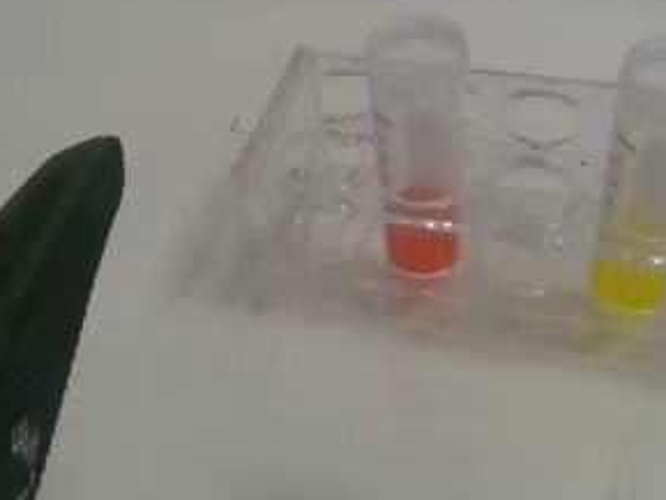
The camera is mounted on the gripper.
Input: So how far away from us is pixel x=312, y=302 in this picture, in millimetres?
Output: That's 309 mm.
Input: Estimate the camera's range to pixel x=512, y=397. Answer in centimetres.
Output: Maybe 27.5 cm.
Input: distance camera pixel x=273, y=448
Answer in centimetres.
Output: 27.0 cm from the camera.
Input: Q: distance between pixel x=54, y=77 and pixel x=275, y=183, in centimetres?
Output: Around 17.7 cm, point to point.
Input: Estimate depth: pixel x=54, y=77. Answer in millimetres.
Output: It's about 425 mm away.
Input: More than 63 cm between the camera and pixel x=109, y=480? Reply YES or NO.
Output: NO
